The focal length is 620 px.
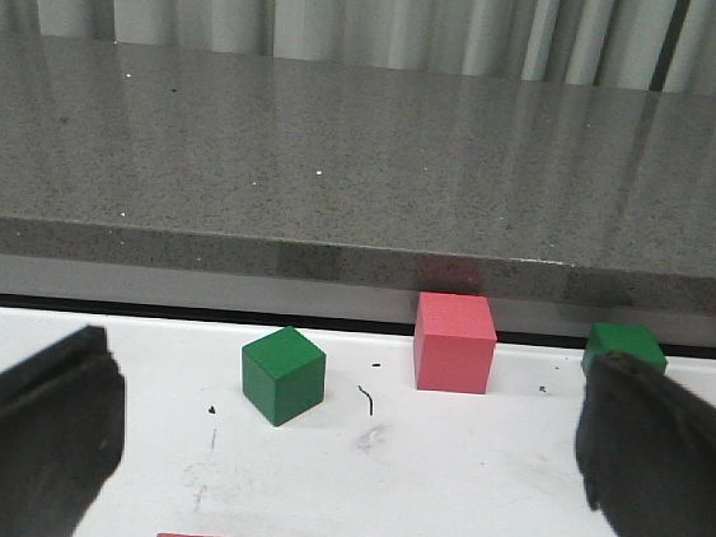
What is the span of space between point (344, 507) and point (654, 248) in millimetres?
372

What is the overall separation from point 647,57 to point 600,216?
0.583 metres

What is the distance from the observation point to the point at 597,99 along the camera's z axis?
3.294ft

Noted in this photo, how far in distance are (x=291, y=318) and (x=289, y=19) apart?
0.643 meters

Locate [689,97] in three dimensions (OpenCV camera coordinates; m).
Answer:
(0.576, -0.297, 1.071)

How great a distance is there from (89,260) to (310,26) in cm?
64.0

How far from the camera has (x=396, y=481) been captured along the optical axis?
0.451 meters

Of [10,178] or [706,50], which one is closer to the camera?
[10,178]

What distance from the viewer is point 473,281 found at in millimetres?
559

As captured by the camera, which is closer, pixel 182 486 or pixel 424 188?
pixel 182 486

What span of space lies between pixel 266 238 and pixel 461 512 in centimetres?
26.8

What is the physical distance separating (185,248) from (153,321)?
8.2 centimetres

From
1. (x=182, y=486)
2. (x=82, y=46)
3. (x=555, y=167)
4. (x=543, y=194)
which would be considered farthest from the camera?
(x=82, y=46)

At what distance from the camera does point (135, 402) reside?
498mm

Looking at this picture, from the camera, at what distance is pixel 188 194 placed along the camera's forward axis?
0.601m

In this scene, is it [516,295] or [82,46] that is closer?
[516,295]

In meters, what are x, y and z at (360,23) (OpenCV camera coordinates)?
(0.004, -0.421, 1.059)

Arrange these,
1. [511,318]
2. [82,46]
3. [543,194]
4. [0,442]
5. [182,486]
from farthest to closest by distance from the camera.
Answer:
[82,46] > [543,194] > [511,318] > [182,486] > [0,442]

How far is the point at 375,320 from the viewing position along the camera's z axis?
1.943 ft

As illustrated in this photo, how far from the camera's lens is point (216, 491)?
43.3 centimetres

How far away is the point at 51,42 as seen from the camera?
1.022 meters

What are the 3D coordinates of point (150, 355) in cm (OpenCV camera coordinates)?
(-17.8, 7.4, 54.4)

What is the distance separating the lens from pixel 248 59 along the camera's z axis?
1038 millimetres
